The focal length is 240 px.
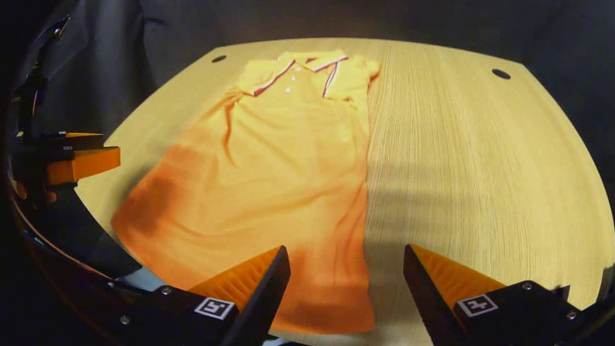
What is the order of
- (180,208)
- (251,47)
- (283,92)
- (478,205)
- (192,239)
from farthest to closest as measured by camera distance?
(251,47) > (283,92) > (180,208) > (192,239) > (478,205)

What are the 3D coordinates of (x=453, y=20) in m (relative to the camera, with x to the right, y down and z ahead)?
(0.366, -0.452, 0.381)

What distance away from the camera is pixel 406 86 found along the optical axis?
353 millimetres

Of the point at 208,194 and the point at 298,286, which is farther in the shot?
the point at 208,194

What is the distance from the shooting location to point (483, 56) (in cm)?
41.6

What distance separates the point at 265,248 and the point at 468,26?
27.87 inches

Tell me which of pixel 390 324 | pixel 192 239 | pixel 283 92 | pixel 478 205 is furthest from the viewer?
pixel 283 92

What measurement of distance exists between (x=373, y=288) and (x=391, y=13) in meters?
0.675

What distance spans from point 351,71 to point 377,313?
1.359 feet

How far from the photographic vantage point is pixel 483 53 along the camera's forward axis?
0.425 m

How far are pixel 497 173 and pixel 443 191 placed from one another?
84mm

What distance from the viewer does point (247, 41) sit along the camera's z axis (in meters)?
0.682

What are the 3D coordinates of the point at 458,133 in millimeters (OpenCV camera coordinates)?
(203, -58, 259)

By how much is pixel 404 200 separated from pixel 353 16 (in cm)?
59.7

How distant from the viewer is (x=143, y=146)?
0.363 m

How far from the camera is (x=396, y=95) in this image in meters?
0.337

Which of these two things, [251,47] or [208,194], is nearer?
[208,194]

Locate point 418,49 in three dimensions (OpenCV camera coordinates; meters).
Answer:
(0.285, -0.369, 0.473)

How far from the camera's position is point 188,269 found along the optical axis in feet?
0.646

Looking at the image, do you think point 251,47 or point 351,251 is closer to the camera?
point 351,251

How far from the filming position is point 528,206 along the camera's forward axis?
0.168 meters

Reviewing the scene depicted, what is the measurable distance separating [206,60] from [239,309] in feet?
2.703

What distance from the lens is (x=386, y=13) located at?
1.480 ft
